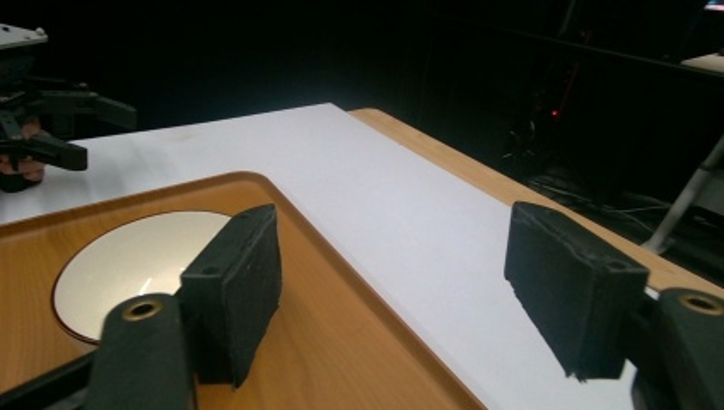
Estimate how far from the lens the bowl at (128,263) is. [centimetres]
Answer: 25.0 centimetres
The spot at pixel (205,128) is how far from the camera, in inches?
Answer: 22.0 inches
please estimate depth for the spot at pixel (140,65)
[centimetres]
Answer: 89.0 centimetres
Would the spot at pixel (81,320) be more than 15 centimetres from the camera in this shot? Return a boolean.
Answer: True
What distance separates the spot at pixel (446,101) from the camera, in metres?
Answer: 1.557 metres
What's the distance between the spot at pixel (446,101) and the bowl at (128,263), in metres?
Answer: 1.482 metres
